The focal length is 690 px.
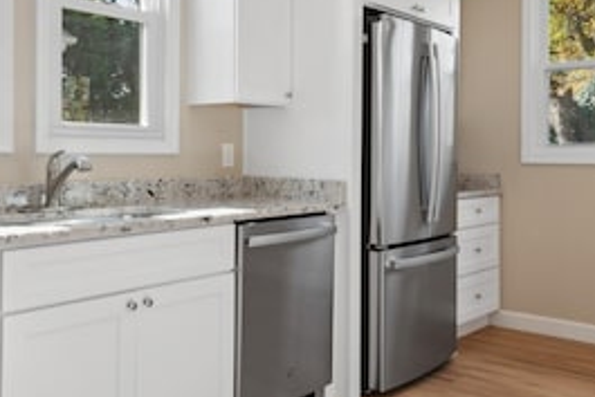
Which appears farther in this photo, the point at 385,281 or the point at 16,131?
the point at 385,281

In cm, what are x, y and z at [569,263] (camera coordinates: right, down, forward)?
(170, 40, 437)

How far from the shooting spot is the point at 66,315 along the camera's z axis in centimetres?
214

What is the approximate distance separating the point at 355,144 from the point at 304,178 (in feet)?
1.06

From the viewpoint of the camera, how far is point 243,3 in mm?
3117

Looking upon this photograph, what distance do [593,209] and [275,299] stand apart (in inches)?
93.5

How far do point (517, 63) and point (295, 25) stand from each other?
6.16 ft

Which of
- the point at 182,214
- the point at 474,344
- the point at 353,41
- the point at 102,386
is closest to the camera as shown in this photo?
the point at 102,386

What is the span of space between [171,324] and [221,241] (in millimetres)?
373

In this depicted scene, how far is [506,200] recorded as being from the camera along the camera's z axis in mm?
4609

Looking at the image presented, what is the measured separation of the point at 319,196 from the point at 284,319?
0.64 metres

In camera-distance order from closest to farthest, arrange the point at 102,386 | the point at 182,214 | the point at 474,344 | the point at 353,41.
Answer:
the point at 102,386
the point at 182,214
the point at 353,41
the point at 474,344

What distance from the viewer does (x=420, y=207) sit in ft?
11.4

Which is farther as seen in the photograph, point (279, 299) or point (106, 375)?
point (279, 299)

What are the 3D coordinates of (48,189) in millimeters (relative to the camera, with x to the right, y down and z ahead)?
(-955, -38, 2611)

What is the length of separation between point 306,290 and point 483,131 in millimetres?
2249

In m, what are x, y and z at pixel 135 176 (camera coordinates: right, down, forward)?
(-0.73, -0.11, 3.09)

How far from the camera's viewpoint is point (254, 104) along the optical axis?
3.28 meters

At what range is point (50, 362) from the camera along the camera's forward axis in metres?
2.11

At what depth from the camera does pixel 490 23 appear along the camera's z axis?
4.64 m

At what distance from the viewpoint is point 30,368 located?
206 cm

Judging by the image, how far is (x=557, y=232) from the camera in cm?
441
